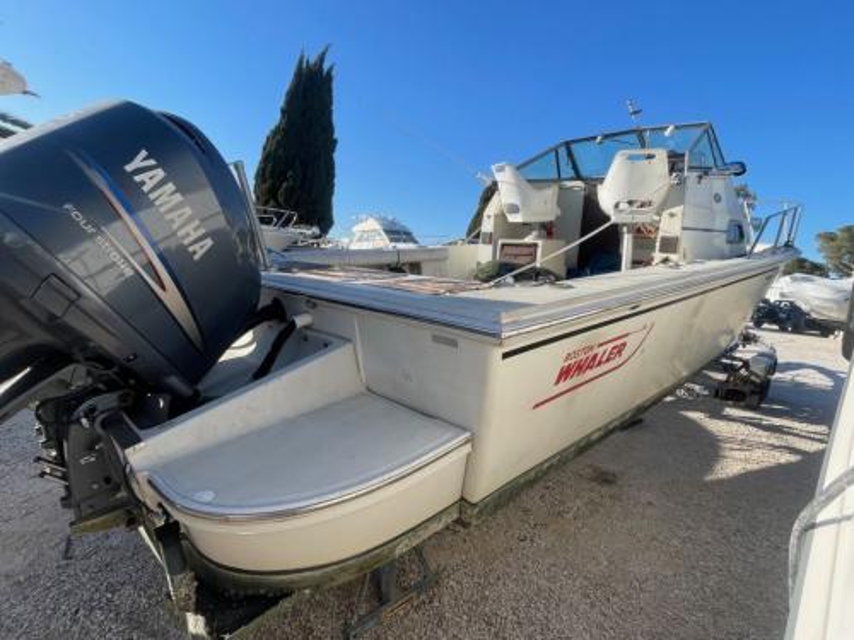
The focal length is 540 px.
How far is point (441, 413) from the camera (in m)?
3.692
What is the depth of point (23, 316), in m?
3.004
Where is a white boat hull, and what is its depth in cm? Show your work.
Position in the image: (436, 398)
Edge pixels: (149, 506), (774, 275)
Size in pixels = sqrt((774 - 149)**2 + (506 - 275)**2) = 666 px
Physical size ~ 444.7 cm
Distance from the camera = focal length * physical size / size in pixels = 540 * 444.7 / 666 = 360.6 cm
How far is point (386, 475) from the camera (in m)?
3.090
